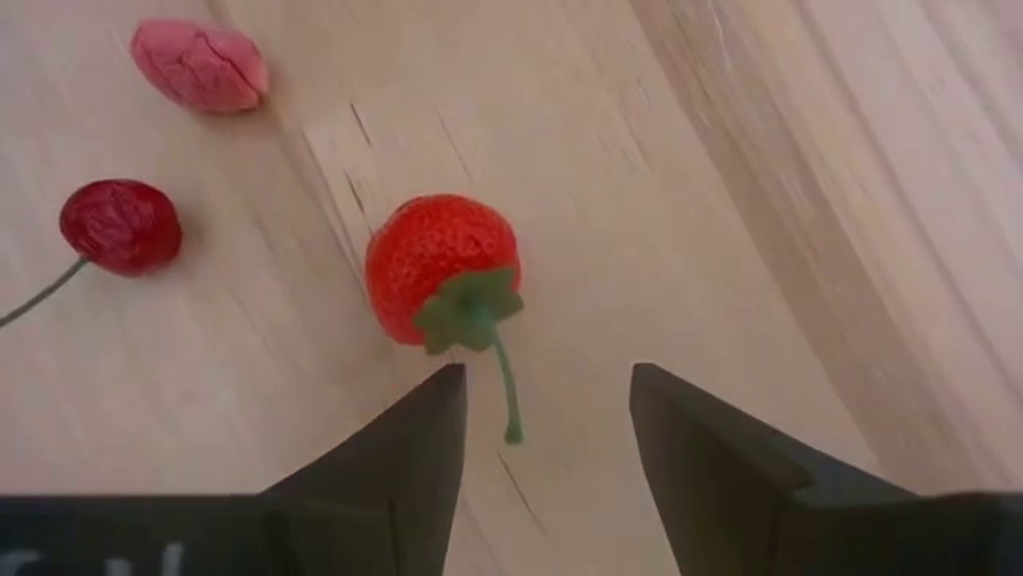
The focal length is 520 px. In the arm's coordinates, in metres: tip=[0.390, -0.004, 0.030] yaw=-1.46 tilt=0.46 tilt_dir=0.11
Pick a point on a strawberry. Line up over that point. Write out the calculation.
Strawberry: pixel (441, 253)
Where the gripper would land: (543, 369)
Error right in the picture ~ -0.026 m
Error up in the picture ~ 0.028 m
Picture right, in the arm's axes = (cos(yaw), sin(yaw)) = (cos(-1.46), sin(-1.46)) = (0.111, -0.994)
Picture up, in the arm's axes = (-sin(yaw), cos(yaw)) = (0.994, 0.111)
Move = error right * picture right + error up * picture up = -0.026 * (0.111, -0.994) + 0.028 * (0.994, 0.111) = (0.025, 0.029) m
New position = tip + move = (0.390, -0.004) + (0.025, 0.029) = (0.415, 0.025) m
Distance to move = sqrt(0.025**2 + 0.029**2) = 0.038 m
Lined up before moving (within 0.02 m)? 0.038 >= 0.02, so no
